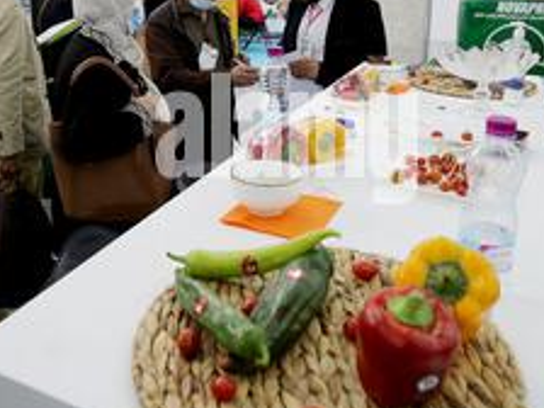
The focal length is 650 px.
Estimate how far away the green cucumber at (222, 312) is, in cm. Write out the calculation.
Opposite edges: (175, 273), (267, 365)
Physical size ≈ 19.9 cm
Size in pixels = √((267 − 175)² + (365 − 273)²) = 130 px
Distance from the camera = focal length × physical size ÷ size in pixels = 650 × 19.9 ÷ 130 = 99.5 cm
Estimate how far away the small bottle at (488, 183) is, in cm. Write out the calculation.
Opposite edges: (506, 115), (487, 258)
Physical size ≈ 35.0 cm
Size in pixels = √((506 − 487)² + (258 − 115)²) = 144 px
Distance from the camera = focal length × physical size ÷ size in pixels = 650 × 35.0 ÷ 144 = 158.0 cm
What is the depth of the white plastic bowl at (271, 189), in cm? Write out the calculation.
Opposite edges: (231, 178), (303, 178)
Physical size ≈ 17.2 cm
Size in pixels = 303 − 231 = 72 px
Distance from the camera = focal length × physical size ÷ size in pixels = 650 × 17.2 ÷ 72 = 155.3 cm
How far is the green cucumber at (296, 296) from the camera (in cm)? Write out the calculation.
Opposite edges: (329, 249), (263, 334)
Physical size ≈ 17.3 cm
Size in pixels = √((329 − 263)² + (334 − 249)²) = 108 px
Distance from the camera = focal length × physical size ÷ size in pixels = 650 × 17.3 ÷ 108 = 104.1 cm
